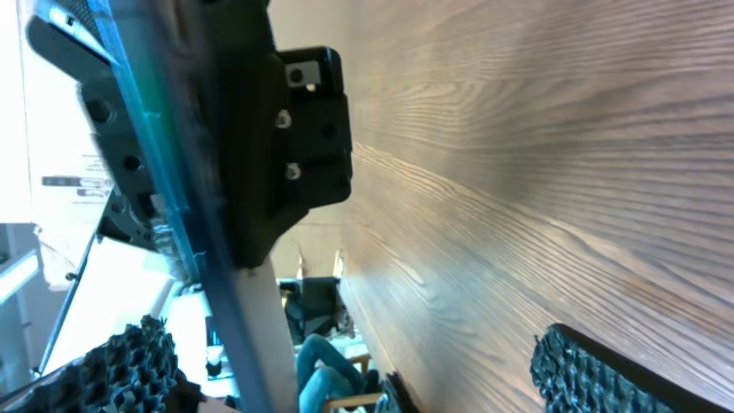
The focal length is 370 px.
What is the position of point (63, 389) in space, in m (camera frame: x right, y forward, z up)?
(-0.051, 0.063, -0.031)

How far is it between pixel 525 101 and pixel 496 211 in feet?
0.378

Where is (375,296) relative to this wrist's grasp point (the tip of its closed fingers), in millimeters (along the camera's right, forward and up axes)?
(25, 664, -153)

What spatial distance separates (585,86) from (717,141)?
103 millimetres

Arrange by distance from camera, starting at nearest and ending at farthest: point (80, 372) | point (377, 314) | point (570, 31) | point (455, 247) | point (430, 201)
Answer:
point (80, 372)
point (570, 31)
point (455, 247)
point (430, 201)
point (377, 314)

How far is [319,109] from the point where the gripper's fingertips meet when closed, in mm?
99

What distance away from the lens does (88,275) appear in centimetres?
24.3

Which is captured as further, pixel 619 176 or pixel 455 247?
pixel 455 247

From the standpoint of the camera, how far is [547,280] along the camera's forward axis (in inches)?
12.95

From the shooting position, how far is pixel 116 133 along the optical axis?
140 millimetres

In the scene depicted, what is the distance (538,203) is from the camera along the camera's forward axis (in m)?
0.340

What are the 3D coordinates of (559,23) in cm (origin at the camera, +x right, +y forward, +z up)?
(16.8, 31.7, 15.6)

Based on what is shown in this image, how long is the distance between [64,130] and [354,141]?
1.934 feet

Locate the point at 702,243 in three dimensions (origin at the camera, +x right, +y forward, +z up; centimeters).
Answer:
(20.1, 21.8, -2.3)

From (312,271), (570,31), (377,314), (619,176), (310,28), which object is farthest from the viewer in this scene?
(312,271)

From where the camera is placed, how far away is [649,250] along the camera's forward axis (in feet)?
0.808

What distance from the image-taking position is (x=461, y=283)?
46.0 centimetres

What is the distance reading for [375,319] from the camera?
2.494 ft

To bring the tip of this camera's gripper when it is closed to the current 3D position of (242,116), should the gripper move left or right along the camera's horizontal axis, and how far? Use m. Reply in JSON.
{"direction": "left", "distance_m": 0.035}

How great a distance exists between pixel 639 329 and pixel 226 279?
286 millimetres

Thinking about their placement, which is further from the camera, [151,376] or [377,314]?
[377,314]

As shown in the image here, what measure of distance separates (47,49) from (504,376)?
446 mm

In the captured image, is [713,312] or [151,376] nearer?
[151,376]

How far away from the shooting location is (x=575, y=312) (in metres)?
0.302

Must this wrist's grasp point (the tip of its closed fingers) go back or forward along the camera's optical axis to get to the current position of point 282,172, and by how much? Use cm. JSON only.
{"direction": "forward", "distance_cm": 5.8}

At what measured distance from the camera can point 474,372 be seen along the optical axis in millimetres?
435

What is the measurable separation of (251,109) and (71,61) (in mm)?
149
